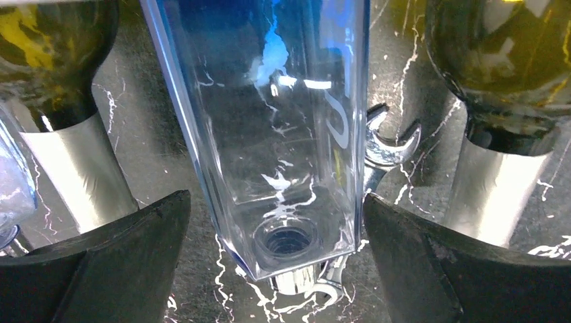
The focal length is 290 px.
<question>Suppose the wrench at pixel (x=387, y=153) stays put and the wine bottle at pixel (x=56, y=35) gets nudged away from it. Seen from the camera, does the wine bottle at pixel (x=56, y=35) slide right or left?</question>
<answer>left</answer>
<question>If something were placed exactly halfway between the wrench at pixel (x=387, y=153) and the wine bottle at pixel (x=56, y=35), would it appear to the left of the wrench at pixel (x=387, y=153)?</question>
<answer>yes</answer>
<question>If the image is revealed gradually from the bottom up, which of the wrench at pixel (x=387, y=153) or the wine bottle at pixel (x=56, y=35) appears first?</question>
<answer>the wrench</answer>
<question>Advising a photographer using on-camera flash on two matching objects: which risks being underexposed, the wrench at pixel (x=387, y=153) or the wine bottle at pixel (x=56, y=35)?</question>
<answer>the wrench</answer>
